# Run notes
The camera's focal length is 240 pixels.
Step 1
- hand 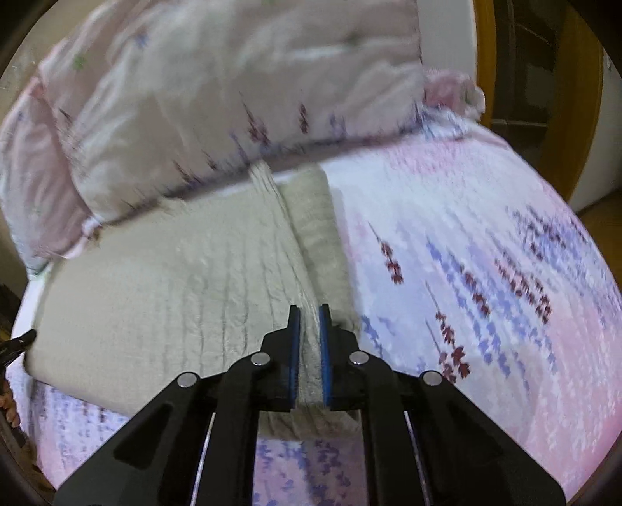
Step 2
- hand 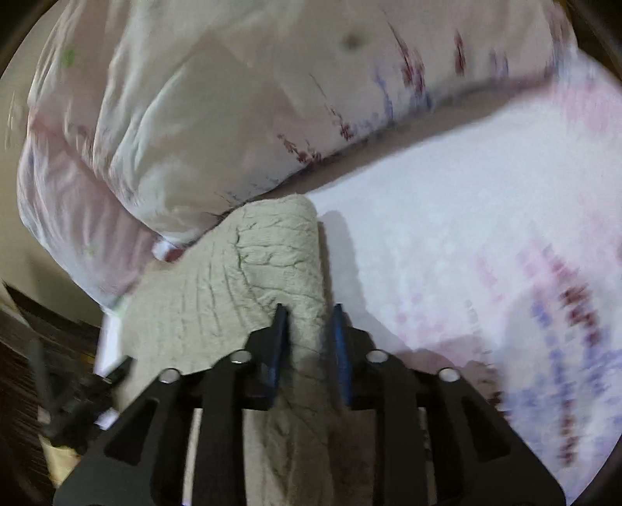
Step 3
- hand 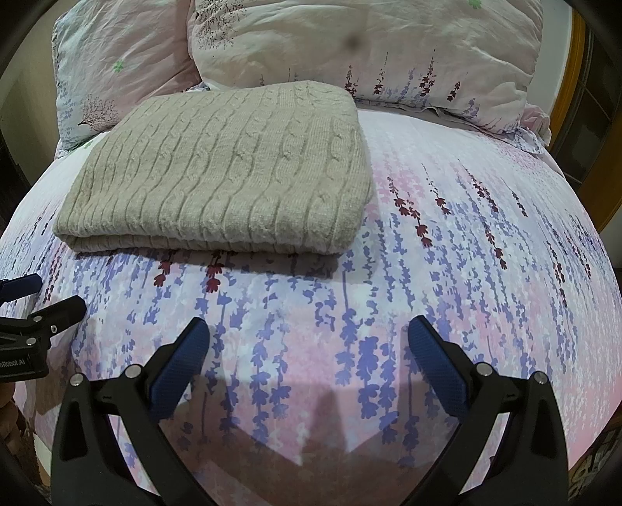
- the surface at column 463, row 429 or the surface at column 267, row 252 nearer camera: The surface at column 463, row 429.
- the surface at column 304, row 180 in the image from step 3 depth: 12 cm.
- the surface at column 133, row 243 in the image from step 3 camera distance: 13 cm.
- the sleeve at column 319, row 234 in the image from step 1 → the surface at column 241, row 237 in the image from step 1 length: 7 cm.
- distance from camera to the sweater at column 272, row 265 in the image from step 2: 13 cm.
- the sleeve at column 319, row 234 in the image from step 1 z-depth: 18 cm.
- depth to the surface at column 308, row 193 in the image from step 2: 20 cm.
